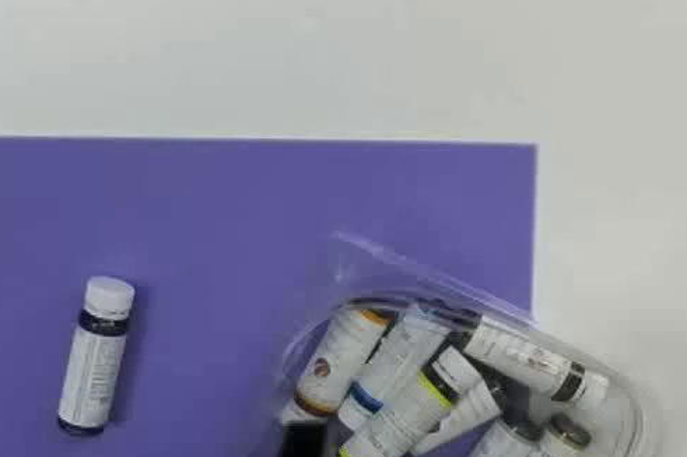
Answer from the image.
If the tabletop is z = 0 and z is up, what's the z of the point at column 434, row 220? 0.0cm
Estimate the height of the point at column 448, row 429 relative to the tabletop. 3.5cm
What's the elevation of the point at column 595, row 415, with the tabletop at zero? 1.8cm
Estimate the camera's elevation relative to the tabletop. 48.7cm
